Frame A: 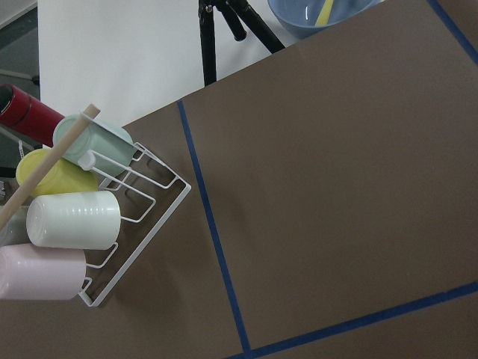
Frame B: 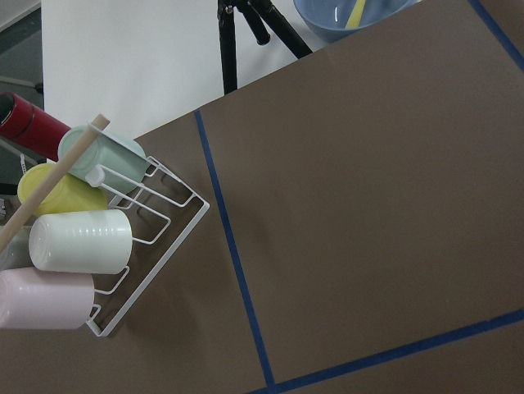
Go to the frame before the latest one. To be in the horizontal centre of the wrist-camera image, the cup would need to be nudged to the right.
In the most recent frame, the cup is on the left.
